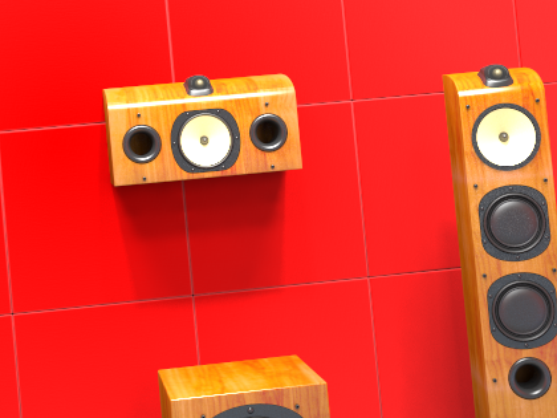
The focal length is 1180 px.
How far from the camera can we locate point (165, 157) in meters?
3.03

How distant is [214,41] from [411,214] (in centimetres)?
74

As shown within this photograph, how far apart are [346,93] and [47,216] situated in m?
0.91

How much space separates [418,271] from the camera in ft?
11.2

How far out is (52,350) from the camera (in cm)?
323

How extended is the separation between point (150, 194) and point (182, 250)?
18 centimetres

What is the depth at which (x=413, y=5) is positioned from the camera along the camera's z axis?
11.0 feet

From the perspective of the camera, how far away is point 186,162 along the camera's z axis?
3.04 metres

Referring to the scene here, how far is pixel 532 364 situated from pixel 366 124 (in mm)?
826

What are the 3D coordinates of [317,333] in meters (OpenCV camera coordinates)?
(0.11, 0.35, 3.37)

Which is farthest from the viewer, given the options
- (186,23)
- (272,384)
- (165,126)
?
(186,23)

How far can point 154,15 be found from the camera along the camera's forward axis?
3.23 metres

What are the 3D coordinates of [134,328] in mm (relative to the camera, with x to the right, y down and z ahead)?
(-398, 329, 3270)

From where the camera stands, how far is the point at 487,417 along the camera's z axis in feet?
9.74

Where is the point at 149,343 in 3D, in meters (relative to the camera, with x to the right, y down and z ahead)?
(-0.36, 0.37, 3.28)

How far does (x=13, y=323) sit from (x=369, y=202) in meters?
1.05

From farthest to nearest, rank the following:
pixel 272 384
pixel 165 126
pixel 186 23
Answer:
1. pixel 186 23
2. pixel 165 126
3. pixel 272 384

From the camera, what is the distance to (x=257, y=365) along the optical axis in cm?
298

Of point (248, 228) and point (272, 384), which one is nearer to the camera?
point (272, 384)

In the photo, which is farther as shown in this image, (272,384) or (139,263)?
(139,263)

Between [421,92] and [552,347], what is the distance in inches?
33.1

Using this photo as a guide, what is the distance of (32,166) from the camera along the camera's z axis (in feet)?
10.5

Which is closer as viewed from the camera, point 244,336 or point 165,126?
point 165,126
